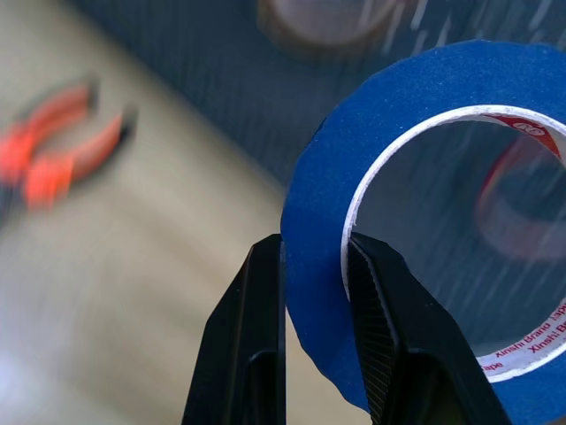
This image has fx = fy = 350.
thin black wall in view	no
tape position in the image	(318, 266)
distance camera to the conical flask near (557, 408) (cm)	conical flask not visible
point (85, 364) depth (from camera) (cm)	20.7
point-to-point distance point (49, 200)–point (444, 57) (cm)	24.4
